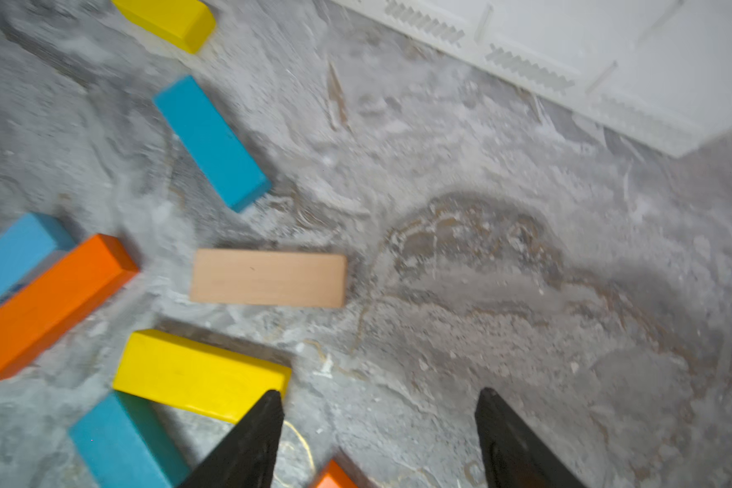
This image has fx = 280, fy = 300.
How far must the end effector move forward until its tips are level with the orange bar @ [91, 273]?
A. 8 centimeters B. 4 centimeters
A. 8 centimeters
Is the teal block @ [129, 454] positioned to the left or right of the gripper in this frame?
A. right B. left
B. left
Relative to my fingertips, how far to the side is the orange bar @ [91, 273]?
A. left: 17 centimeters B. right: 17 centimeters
A. left: 17 centimeters
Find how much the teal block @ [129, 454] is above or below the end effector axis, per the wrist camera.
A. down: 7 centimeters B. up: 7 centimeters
A. down: 7 centimeters
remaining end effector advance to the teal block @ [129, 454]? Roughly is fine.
2 centimeters
